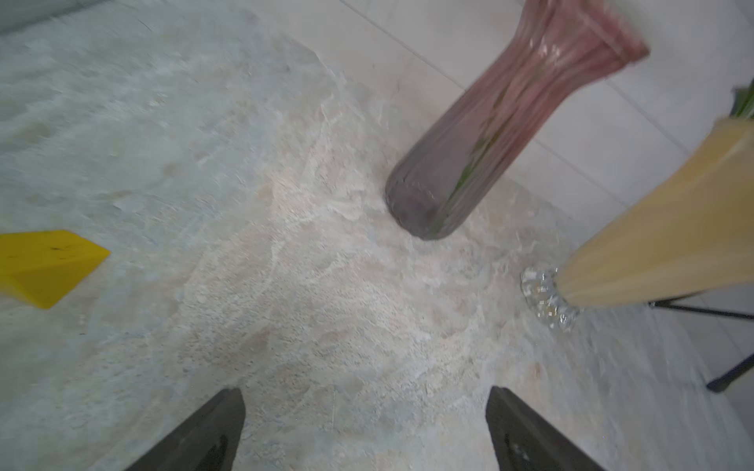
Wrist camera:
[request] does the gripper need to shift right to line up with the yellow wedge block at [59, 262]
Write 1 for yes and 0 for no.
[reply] 0
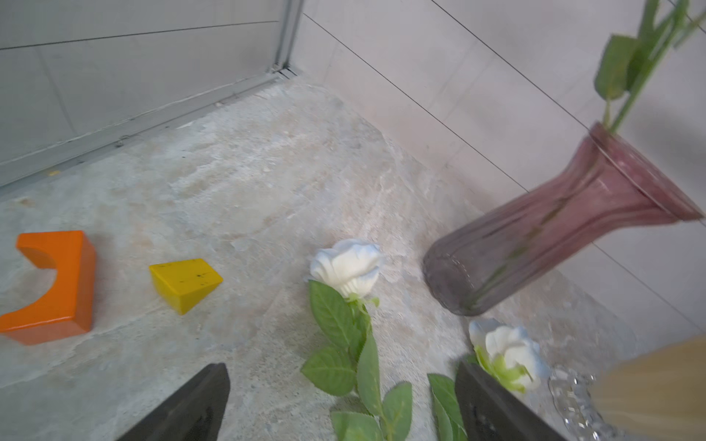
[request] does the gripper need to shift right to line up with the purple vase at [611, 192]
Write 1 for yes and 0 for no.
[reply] 1
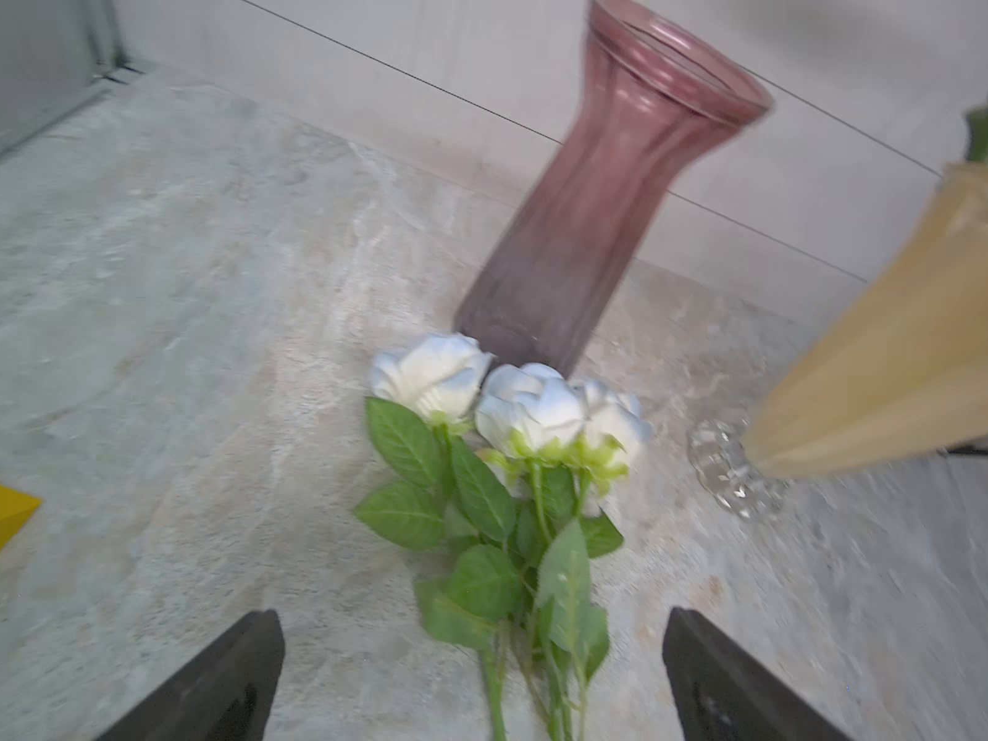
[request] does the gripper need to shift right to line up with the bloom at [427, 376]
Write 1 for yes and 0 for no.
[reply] 0
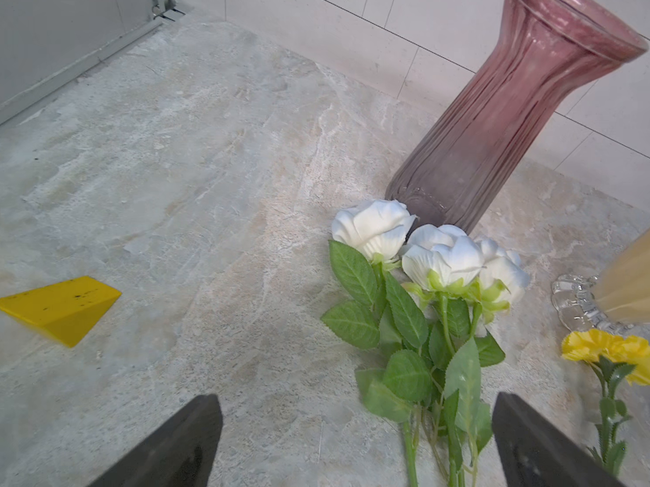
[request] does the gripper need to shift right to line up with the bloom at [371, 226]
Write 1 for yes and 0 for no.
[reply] 1
